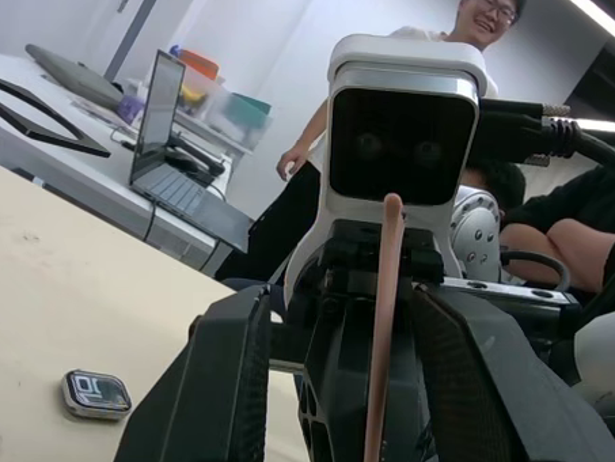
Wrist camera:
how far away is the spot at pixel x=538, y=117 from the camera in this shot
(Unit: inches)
Depth: 6.6in.
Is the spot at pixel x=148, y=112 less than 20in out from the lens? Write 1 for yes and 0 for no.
0
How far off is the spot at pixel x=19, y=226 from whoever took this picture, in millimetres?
About 504mm.
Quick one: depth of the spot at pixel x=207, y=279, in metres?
Depth: 0.689m.
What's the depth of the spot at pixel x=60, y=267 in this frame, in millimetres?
Depth: 477mm.
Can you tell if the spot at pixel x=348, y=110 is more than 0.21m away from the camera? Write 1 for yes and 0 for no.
0
